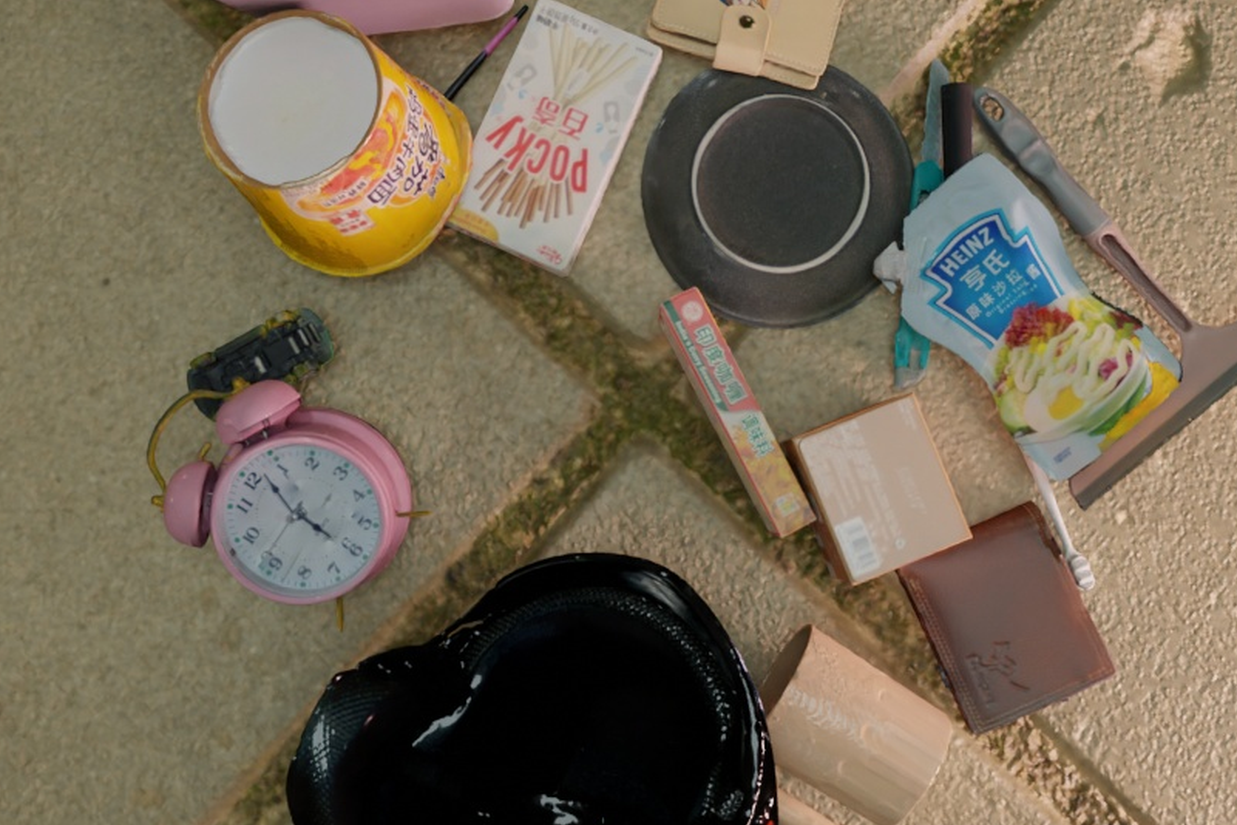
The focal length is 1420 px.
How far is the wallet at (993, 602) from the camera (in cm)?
89.2
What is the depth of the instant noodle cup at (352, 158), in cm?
82.7
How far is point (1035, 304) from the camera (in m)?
0.857
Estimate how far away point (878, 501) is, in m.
0.820
